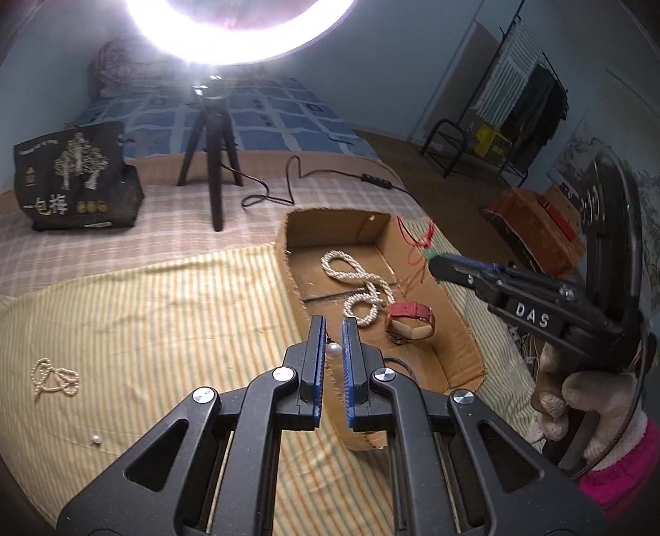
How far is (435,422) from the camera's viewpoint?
0.208 ft

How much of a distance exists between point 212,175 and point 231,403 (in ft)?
0.979

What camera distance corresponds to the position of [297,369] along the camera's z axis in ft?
0.277

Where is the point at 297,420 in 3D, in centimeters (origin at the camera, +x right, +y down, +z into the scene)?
(-1.0, 4.6, 6.6)

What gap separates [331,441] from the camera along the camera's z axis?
202mm

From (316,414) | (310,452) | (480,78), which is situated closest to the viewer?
(316,414)

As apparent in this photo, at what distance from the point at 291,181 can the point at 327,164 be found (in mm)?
120

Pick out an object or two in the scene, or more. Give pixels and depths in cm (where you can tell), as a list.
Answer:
- striped cloth (144,329): 20.5 cm
- cardboard box (446,304): 28.3 cm
- ring light (242,29)

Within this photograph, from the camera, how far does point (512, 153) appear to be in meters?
1.787

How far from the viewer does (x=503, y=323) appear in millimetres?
375

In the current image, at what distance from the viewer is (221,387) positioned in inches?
8.00

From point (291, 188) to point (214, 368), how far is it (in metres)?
0.315

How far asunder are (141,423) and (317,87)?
1.742 metres

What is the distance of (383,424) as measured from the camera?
0.220ft

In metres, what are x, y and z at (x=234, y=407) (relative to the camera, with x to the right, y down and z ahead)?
(-0.029, 0.043, 0.066)

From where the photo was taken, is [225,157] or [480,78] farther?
[480,78]

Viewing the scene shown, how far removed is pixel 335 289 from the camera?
1.008 ft
